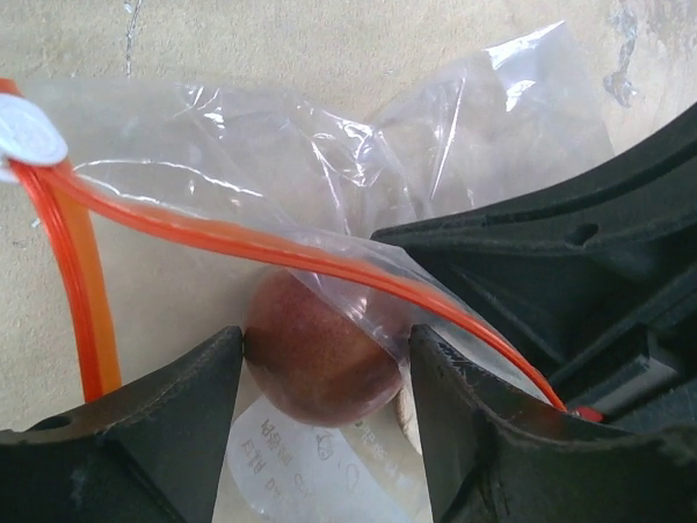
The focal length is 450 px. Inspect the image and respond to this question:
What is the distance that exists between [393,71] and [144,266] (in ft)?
0.428

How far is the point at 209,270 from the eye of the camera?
0.548ft

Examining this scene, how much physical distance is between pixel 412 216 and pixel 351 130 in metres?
0.049

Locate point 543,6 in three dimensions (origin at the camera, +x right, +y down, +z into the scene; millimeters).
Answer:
(105, -138, 240)

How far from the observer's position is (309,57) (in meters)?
0.176

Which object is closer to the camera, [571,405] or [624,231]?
[624,231]

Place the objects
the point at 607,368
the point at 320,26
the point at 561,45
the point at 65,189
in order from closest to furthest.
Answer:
the point at 65,189, the point at 607,368, the point at 320,26, the point at 561,45

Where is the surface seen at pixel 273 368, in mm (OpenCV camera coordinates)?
(-24, 34, 143)

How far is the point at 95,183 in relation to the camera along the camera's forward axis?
0.144 metres

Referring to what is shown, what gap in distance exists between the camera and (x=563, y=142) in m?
0.263

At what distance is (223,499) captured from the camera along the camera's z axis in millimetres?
182

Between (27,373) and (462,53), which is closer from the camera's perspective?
(27,373)

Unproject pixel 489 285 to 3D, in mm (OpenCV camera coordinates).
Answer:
(47, 8, 151)

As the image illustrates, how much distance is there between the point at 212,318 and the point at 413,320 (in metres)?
0.076

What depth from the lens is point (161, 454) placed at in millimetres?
81

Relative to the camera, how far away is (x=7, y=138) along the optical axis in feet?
0.300

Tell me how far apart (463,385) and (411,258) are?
0.072 metres

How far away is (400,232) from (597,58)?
202mm

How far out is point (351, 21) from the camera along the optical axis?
18.3cm

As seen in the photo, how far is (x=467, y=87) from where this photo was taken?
21.9cm

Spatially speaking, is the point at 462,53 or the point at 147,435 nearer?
the point at 147,435

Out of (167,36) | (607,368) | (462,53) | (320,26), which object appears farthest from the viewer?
(462,53)

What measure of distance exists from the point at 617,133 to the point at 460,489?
287mm
